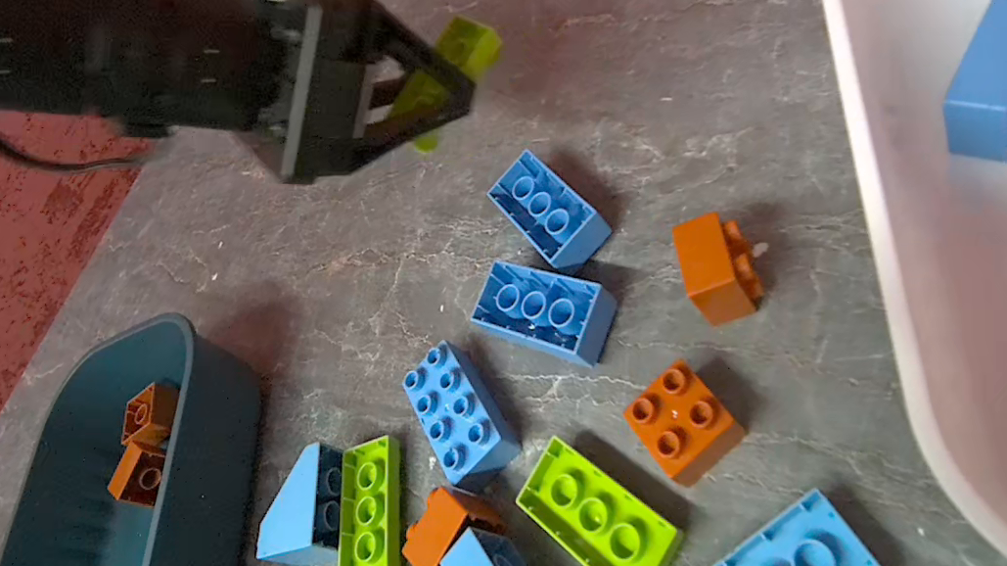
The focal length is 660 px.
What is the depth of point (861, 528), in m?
0.221
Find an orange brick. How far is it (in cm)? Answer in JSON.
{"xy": [684, 423], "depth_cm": 24.8}
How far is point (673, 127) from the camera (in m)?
0.332
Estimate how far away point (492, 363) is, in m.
0.336
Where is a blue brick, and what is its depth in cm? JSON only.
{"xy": [1004, 84], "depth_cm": 21.9}
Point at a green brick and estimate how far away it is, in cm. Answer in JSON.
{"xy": [580, 504], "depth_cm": 26.8}
